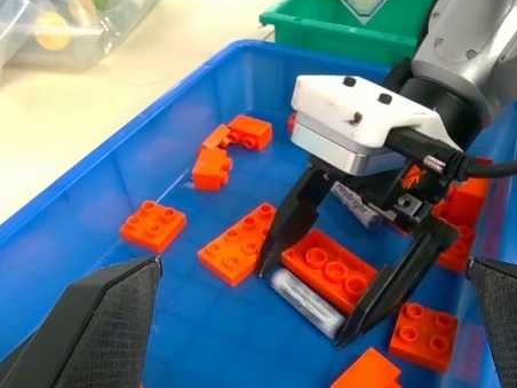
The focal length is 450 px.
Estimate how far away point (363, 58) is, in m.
0.348
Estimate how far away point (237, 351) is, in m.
0.229
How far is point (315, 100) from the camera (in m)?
0.179
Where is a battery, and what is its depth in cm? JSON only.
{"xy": [321, 314], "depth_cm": 23.2}
